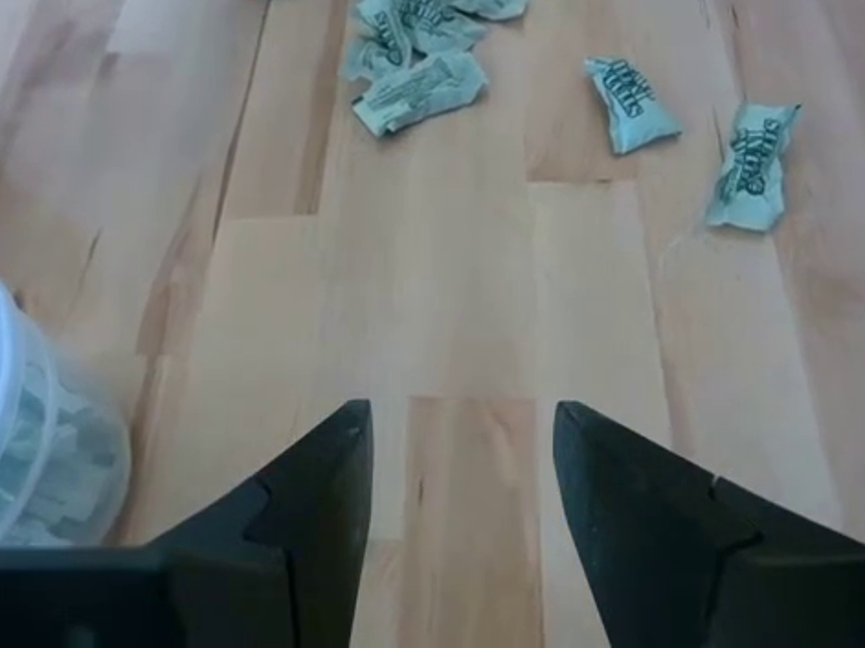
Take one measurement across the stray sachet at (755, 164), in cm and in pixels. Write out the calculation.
Physical span: about 2.2 cm
Opposite edges: (723, 160), (783, 169)
Span in pixels = sqrt((783 - 723)^2 + (169 - 160)^2) = 61 px
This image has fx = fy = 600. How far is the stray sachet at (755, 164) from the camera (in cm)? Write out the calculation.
Depth = focal length * physical span / span in pixels = 600 * 2.2 / 61 = 21.6 cm
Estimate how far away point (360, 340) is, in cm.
22.3
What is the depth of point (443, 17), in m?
0.283
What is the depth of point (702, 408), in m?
0.196
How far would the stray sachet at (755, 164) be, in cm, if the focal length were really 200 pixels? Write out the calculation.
Depth = focal length * physical span / span in pixels = 200 * 2.2 / 61 = 7.2 cm
